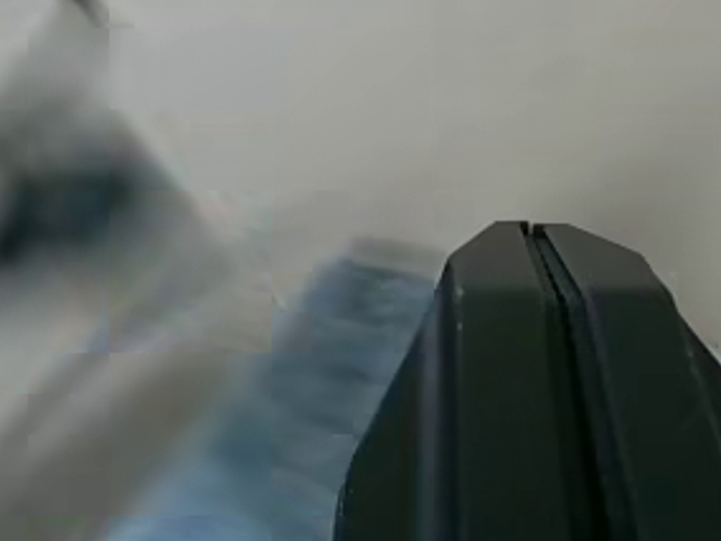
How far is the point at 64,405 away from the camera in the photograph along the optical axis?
1.091 ft

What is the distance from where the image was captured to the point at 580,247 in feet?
0.277

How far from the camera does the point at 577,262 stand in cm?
8.1

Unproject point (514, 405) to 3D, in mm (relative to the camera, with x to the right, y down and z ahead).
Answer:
(10, 9, 67)

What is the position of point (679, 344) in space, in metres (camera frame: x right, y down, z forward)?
(0.023, 0.005, 0.072)

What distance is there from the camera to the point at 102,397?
0.325 meters

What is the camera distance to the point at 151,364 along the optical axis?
325 millimetres

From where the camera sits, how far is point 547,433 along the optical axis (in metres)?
0.066

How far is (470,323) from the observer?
0.241ft

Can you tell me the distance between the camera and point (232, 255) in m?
0.341

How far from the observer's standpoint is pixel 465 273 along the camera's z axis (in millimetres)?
80
